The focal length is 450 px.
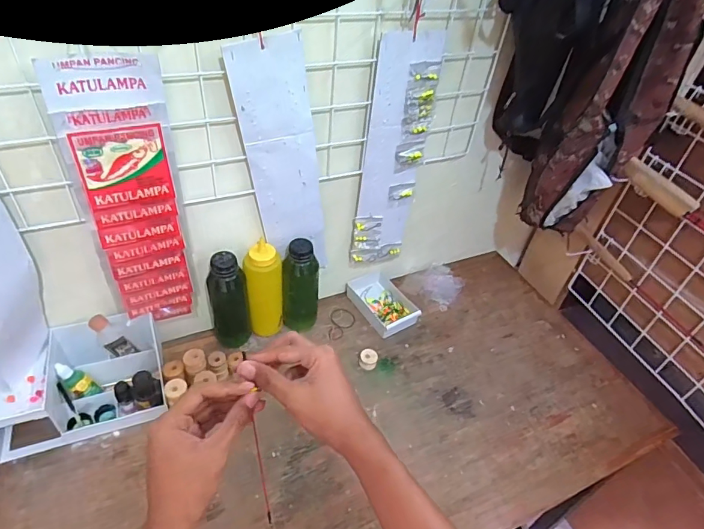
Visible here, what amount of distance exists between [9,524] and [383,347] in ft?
1.911

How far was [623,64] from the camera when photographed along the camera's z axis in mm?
583

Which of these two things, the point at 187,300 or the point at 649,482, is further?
the point at 649,482

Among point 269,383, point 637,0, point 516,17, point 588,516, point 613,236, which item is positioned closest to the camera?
point 269,383

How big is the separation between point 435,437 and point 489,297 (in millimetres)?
342

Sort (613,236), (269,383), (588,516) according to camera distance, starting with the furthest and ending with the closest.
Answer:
1. (588,516)
2. (613,236)
3. (269,383)

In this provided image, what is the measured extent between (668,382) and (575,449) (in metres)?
0.234

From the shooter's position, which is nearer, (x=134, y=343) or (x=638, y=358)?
(x=134, y=343)

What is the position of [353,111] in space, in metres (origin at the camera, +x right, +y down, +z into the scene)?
(0.002, -0.228, 0.671)

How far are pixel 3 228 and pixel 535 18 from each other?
705 millimetres

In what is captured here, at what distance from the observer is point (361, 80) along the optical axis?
63.0cm

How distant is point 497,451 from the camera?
707 millimetres

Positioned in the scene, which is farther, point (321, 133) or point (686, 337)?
point (686, 337)

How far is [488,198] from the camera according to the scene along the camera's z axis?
3.004ft

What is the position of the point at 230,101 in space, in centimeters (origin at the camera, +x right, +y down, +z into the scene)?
(-15.3, -20.5, 56.8)

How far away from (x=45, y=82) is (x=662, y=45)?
2.451 ft

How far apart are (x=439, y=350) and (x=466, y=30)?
1.750ft

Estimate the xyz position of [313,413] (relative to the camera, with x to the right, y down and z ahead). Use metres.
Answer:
(-0.033, 0.129, 0.389)

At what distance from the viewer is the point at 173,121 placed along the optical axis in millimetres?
551

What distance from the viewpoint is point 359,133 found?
2.283 ft

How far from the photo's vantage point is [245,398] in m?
0.407

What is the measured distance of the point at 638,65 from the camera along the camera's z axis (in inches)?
24.67

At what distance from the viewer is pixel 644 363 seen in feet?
2.779
